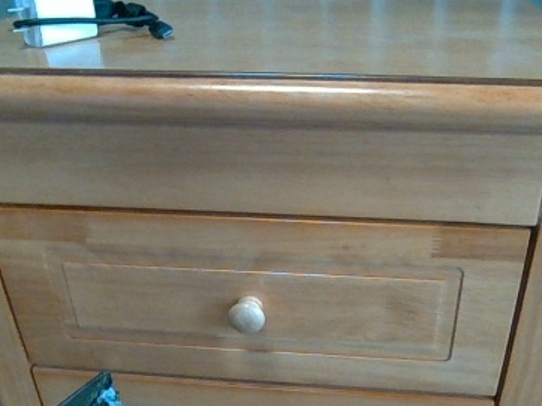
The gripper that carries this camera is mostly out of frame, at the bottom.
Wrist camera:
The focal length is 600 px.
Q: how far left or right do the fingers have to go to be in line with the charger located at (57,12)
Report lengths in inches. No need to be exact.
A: It's 7in to the left.
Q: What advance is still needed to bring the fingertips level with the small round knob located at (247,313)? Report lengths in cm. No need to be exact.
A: Estimated 26cm.
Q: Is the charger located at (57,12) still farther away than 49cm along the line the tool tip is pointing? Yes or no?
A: No.
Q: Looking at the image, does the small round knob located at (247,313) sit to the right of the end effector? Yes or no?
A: No.
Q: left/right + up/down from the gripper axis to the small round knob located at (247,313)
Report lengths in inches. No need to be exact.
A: The gripper should go 2in to the left and 7in down.
